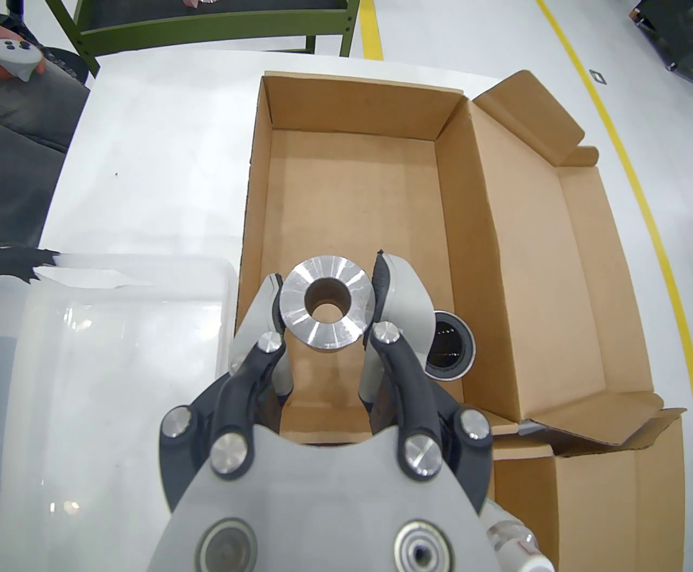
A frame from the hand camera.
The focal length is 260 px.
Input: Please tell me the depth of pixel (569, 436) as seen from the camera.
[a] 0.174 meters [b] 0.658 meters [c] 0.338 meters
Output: [a] 0.174 meters
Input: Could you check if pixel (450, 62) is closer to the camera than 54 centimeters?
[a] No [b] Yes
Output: [a] No
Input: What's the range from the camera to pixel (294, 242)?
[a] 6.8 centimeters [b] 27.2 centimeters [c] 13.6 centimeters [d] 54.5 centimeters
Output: [b] 27.2 centimeters
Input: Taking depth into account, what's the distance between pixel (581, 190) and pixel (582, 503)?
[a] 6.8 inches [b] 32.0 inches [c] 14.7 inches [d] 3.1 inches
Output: [c] 14.7 inches
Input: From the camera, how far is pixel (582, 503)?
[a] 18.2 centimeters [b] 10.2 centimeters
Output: [a] 18.2 centimeters
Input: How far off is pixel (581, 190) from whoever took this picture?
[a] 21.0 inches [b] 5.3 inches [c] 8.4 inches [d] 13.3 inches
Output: [d] 13.3 inches
